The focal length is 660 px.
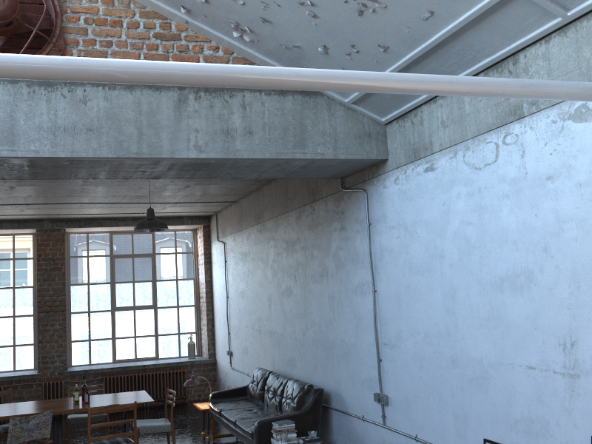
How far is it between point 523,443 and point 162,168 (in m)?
3.85

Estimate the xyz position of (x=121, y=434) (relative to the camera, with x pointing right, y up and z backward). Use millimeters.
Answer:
(-2042, -2490, -7655)

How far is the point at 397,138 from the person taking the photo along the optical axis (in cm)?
635

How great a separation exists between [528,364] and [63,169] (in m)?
4.28

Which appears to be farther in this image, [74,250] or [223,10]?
[74,250]

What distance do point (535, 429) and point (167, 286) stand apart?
11.0m

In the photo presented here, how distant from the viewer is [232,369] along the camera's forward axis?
12.7 m

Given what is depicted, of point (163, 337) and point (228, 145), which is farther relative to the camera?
point (163, 337)

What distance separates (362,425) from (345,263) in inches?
69.9

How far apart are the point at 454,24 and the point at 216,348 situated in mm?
10563

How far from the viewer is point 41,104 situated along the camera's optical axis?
5.46 meters

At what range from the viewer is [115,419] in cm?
1203

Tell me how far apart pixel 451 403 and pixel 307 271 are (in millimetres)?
3430

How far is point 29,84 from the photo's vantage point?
215 inches

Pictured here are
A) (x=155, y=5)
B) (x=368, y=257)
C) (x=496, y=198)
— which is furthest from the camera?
(x=368, y=257)

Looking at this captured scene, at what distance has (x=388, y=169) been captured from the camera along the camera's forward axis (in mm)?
6537

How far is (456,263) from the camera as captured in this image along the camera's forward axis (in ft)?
17.9

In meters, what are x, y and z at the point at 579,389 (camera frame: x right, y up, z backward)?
(1.77, -1.05, -4.25)

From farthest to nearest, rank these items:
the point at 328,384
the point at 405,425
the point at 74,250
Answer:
the point at 74,250 > the point at 328,384 > the point at 405,425

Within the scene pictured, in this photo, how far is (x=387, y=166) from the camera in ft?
21.5

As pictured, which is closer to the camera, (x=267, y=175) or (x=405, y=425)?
(x=405, y=425)

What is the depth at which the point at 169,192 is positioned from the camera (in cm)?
1067

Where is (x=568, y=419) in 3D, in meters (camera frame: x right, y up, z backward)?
(1.75, -1.27, -4.34)
